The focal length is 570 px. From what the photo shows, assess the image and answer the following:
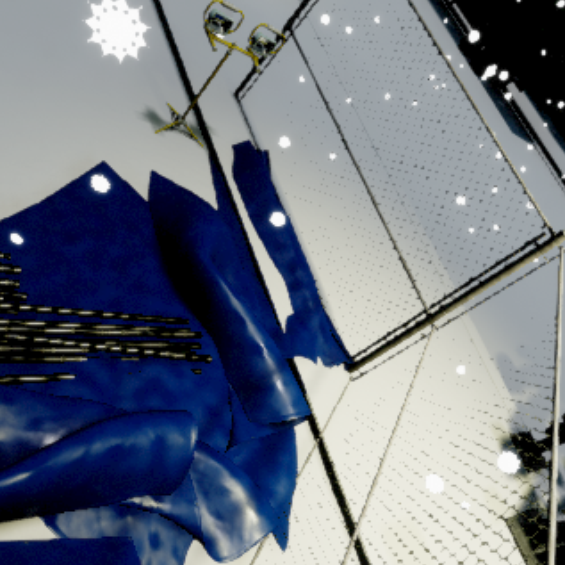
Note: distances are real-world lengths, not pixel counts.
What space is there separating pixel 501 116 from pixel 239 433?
23064 millimetres

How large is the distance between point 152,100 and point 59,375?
510cm

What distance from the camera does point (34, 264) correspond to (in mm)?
5535

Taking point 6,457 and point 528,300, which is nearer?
point 6,457

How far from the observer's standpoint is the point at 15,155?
6.24 meters

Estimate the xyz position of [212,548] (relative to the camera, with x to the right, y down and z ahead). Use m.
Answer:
(-0.64, 2.44, 4.93)

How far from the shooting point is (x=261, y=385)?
245 inches

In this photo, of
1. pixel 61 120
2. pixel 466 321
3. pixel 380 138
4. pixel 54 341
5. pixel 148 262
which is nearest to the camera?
pixel 54 341

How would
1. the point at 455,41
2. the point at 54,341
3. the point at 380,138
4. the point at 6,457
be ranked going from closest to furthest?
the point at 6,457 → the point at 54,341 → the point at 380,138 → the point at 455,41

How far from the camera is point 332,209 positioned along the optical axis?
1011 centimetres

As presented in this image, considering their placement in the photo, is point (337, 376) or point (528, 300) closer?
point (337, 376)

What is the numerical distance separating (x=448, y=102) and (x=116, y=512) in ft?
63.1

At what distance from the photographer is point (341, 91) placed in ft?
44.7

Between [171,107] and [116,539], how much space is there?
637cm

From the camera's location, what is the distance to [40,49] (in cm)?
758

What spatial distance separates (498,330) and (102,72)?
933cm

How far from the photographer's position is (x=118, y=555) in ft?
14.1

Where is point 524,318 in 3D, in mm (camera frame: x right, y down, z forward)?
(5757, 944, 14159)

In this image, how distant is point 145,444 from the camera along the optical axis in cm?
463

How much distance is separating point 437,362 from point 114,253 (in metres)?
5.71

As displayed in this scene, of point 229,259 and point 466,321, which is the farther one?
point 466,321

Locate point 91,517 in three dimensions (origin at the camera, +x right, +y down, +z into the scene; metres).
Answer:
(-1.59, 1.96, 4.42)

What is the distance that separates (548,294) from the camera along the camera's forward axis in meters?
16.3
